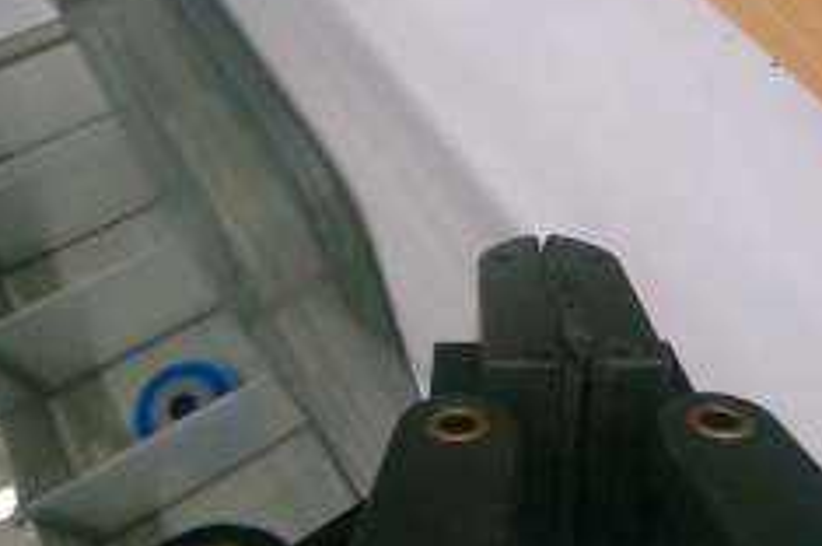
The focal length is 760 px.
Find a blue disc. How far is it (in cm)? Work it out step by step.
Location: (194, 383)
Endpoints: (134, 413), (217, 369)
Size in pixels = sqrt((217 - 134)**2 + (413 - 369)**2) = 94 px
Physical size ~ 2.5 cm
Distance = focal length * physical size / size in pixels = 760 * 2.5 / 94 = 20.2 cm
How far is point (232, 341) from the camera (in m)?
0.229
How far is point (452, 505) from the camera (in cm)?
6.2
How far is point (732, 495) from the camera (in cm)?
6.2
